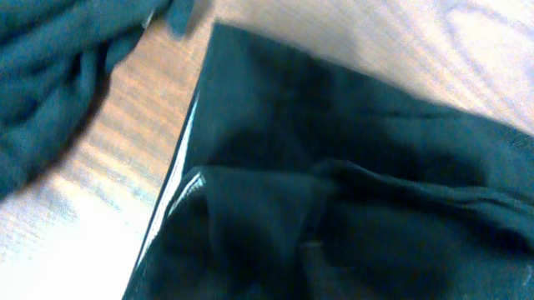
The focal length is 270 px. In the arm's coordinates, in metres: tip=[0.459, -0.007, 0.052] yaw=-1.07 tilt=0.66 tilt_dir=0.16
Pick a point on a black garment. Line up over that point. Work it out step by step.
Black garment: at (353, 197)
Where the gripper would land: (246, 231)
Error right in the image: about 0.069 m
Error up in the image: about 0.017 m
Image right, in the arm's axes = (cos(yaw), sin(yaw)) = (cos(-1.07), sin(-1.07)) = (0.480, -0.877)
Image up, in the arm's axes = (-sin(yaw), cos(yaw)) = (0.877, 0.480)
Move = error right * image right + error up * image up = 0.069 * (0.480, -0.877) + 0.017 * (0.877, 0.480) = (0.048, -0.052) m
Target = tip + move = (0.459, -0.007) + (0.048, -0.052) = (0.507, -0.059) m
Length of the move = sqrt(0.048^2 + (-0.052)^2) = 0.071 m
Lined up to begin with (within 0.02 m)? 0.071 >= 0.02, so no
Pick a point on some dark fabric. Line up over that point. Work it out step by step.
Dark fabric: at (68, 37)
Where the gripper would land: (246, 231)
Error right in the image: about -0.083 m
Error up in the image: about 0.085 m
Image right, in the arm's axes = (cos(yaw), sin(yaw)) = (cos(-1.07), sin(-1.07)) = (0.480, -0.877)
Image up, in the arm's axes = (-sin(yaw), cos(yaw)) = (0.877, 0.480)
Move = error right * image right + error up * image up = -0.083 * (0.480, -0.877) + 0.085 * (0.877, 0.480) = (0.035, 0.114) m
Target = tip + move = (0.459, -0.007) + (0.035, 0.114) = (0.494, 0.107) m
Length of the move = sqrt(0.035^2 + 0.114^2) = 0.119 m
Lined up to begin with (within 0.02 m)? 0.119 >= 0.02, so no
